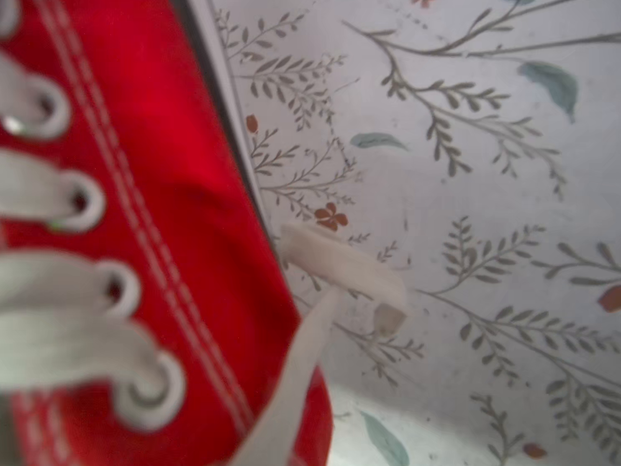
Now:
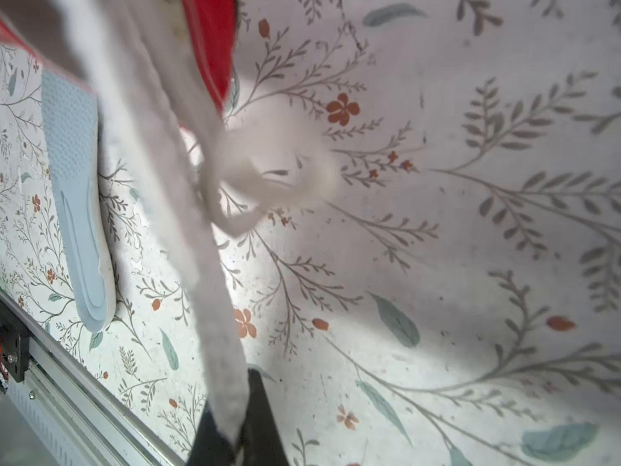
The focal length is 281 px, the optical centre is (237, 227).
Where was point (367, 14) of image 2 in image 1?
[355, 135]
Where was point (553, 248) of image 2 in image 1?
[524, 378]
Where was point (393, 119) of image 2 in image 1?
[379, 237]
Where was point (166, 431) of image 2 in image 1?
out of view
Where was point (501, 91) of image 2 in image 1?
[473, 229]
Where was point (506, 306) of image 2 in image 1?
[488, 431]
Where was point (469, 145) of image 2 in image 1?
[449, 272]
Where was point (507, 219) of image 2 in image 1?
[484, 346]
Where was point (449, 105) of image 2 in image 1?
[430, 233]
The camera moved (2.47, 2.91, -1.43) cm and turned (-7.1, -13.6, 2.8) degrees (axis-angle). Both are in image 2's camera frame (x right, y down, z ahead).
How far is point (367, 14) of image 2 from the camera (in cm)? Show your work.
Match in image 1: (355, 135)
Lens distortion: small, but non-square pixels can throw off triangulation
Depth ≈ 12.5 cm
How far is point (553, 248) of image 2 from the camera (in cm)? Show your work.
Match in image 1: (524, 378)
Lens distortion: small, but non-square pixels can throw off triangulation
Depth ≈ 9.9 cm
